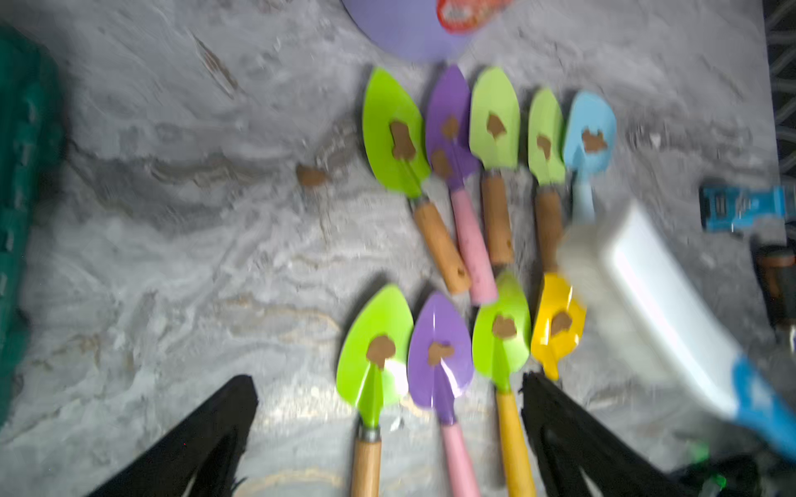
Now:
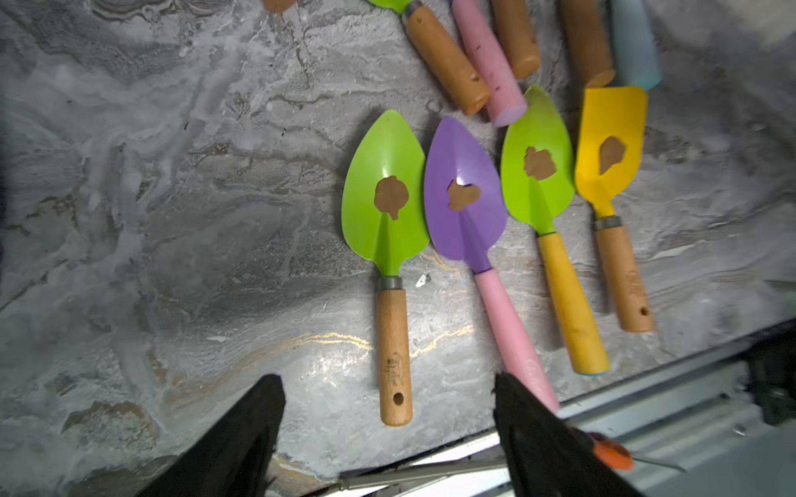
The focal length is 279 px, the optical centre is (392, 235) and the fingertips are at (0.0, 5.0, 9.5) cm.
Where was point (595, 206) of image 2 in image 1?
[544, 365]
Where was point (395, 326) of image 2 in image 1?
[369, 477]
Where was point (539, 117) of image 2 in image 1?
[507, 293]
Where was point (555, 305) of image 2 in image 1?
[503, 455]
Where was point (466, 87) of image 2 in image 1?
[454, 279]
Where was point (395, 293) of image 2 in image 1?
[373, 446]
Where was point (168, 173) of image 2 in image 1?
[191, 319]
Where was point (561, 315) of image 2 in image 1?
[506, 466]
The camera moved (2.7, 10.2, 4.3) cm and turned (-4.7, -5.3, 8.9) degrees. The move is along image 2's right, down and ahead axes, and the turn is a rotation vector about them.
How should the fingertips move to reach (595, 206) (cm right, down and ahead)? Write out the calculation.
Match in image 1: (544, 365)
Lens distortion: small, but non-square pixels can throw off triangulation
Depth ~ 24.3 cm
Right of the camera ~ 17.8 cm
Down from the camera ~ -2.4 cm
Offset = (right, down, depth) - fingertips = (17.8, -2.4, 24.3) - (0.0, 5.0, 9.5) = (17.8, -7.4, 14.8) cm
Between the fingers? no
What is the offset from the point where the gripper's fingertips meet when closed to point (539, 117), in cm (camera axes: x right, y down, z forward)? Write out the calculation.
Match in image 1: (507, 293)
Lens distortion: small, but non-square pixels can throw off triangulation
Depth ~ 22.7 cm
Right of the camera ~ 12.0 cm
Down from the camera ~ -9.0 cm
Offset = (right, down, depth) - fingertips = (12.0, -9.0, 22.7) - (0.0, 5.0, 9.5) = (12.0, -14.0, 13.2) cm
Between the fingers? no
